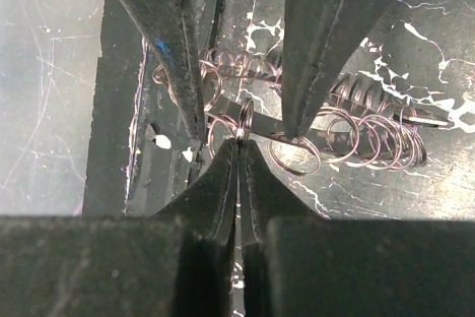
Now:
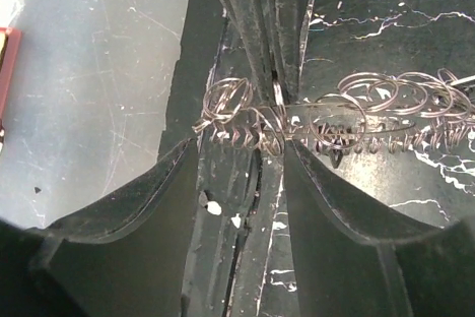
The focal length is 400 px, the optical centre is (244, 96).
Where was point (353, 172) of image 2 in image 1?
hidden
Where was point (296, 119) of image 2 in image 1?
[252, 44]
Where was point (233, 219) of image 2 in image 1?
[185, 153]
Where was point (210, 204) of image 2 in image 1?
[158, 138]
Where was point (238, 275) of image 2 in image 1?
hidden
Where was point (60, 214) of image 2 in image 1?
out of view
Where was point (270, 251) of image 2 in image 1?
hidden
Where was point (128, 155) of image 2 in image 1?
[61, 86]
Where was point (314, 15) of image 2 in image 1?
out of view
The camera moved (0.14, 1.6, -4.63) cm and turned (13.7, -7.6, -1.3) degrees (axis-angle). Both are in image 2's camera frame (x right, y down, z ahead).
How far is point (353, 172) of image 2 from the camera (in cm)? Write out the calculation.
In image 1: hidden, so can't triangulate
Estimated depth ≈ 34.0 cm
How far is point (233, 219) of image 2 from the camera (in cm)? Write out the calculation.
In image 1: (185, 153)
Lens distortion: small
Without the rotation = (185, 153) rotated by (-13.7, 7.6, 1.3) degrees = (234, 254)
Disparity in y = 254 − 219 = 35 px
Pixels from centre = 254 − 96 = 158 px
Depth = (focal length × move down − pixels from centre × move ahead) ÷ disparity = (400 × 1.6 − 158 × (-4.63)) ÷ 35 = (640 − (-731.54)) ÷ 35 = 1371.54 ÷ 35 = 39.2 cm
